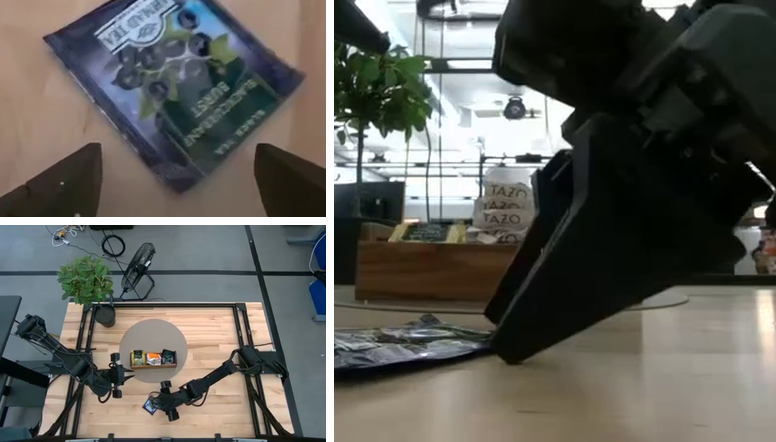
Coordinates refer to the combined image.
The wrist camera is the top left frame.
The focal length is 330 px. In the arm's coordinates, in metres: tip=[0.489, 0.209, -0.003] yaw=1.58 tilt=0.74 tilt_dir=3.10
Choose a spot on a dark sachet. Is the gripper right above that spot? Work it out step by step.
Dark sachet: at (170, 109)
Where the gripper would land: (182, 158)
Gap right in the picture ≈ -0.004 m
Gap up in the picture ≈ 0.017 m
Picture right, in the arm's axes = (cos(yaw), sin(yaw)) = (cos(1.58), sin(1.58)) = (-0.009, 1.000)
Picture up, in the arm's axes = (-sin(yaw), cos(yaw)) = (-1.000, -0.009)
Move = gap right × picture right + gap up × picture up = -0.004 × (-0.009, 1.000) + 0.017 × (-1.000, -0.009) = (-0.017, -0.004) m
Goal = tip + move = (0.489, 0.209) + (-0.017, -0.004) = (0.472, 0.205) m
Length of the move = √((-0.017)² + (-0.004)²) = 0.017 m
Lined up (within 0.02 m)? 0.017 < 0.02, so yes
